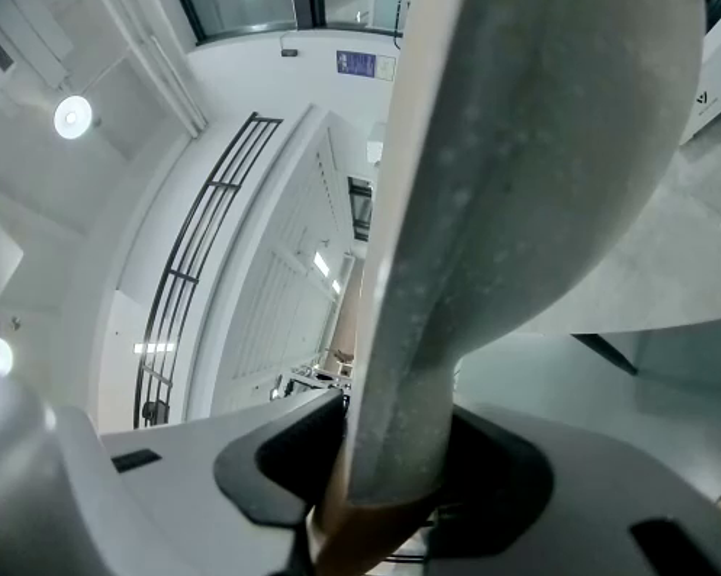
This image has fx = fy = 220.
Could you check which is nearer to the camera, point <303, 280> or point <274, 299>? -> point <274, 299>
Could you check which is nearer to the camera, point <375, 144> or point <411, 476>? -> point <411, 476>
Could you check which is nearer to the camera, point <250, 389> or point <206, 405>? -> point <206, 405>
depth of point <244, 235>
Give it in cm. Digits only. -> 246
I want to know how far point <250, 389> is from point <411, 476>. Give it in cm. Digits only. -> 394
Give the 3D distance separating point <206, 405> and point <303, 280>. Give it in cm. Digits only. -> 264
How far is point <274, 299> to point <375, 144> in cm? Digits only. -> 276
